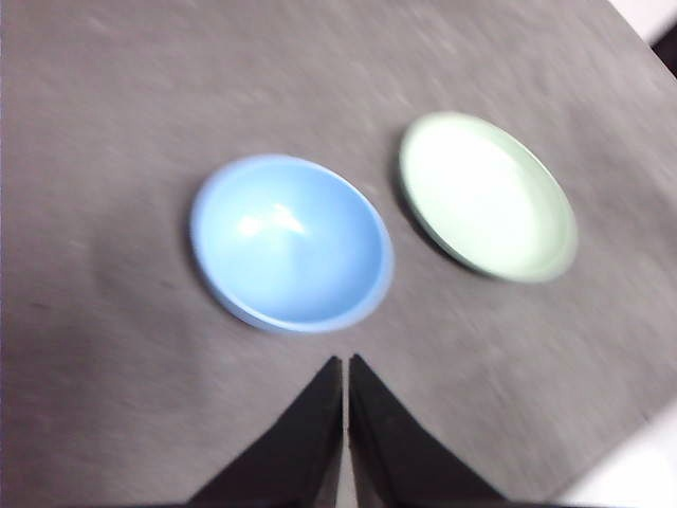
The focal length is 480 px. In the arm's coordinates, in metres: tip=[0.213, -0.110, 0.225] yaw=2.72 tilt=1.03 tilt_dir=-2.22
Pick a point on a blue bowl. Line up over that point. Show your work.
Blue bowl: at (289, 241)
Where the gripper would land: (228, 506)
Gap right in the image ≈ 0.018 m
Gap up in the image ≈ 0.184 m
Image right, in the arm's axes = (cos(yaw), sin(yaw)) = (cos(2.72), sin(2.72)) = (-0.912, 0.409)
Image up, in the arm's axes = (-sin(yaw), cos(yaw)) = (-0.409, -0.912)
Move = gap right * image right + gap up * image up = 0.018 * (-0.912, 0.409) + 0.184 * (-0.409, -0.912) = (-0.092, -0.160) m
Target = tip + move = (0.213, -0.110) + (-0.092, -0.160) = (0.121, -0.270) m
Distance to move = sqrt((-0.092)^2 + (-0.160)^2) = 0.185 m
Already lined up (within 0.02 m)? 0.185 >= 0.02, so no
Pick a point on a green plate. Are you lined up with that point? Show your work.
Green plate: at (488, 195)
Where the gripper would land: (228, 506)
Gap right in the image ≈ 0.228 m
Gap up in the image ≈ 0.303 m
Image right, in the arm's axes = (cos(yaw), sin(yaw)) = (cos(2.72), sin(2.72)) = (-0.912, 0.409)
Image up, in the arm's axes = (-sin(yaw), cos(yaw)) = (-0.409, -0.912)
Move = gap right * image right + gap up * image up = 0.228 * (-0.912, 0.409) + 0.303 * (-0.409, -0.912) = (-0.332, -0.183) m
Target = tip + move = (0.213, -0.110) + (-0.332, -0.183) = (-0.119, -0.293) m
Distance to move = sqrt((-0.332)^2 + (-0.183)^2) = 0.379 m
Lined up (within 0.02 m)? 0.379 >= 0.02, so no
